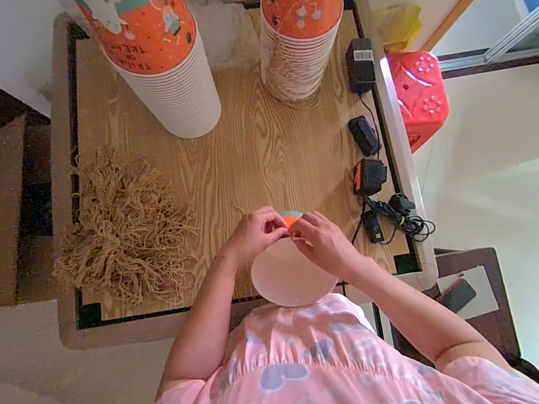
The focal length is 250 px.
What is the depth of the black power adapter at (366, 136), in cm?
65.8
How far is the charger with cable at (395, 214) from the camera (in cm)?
61.6
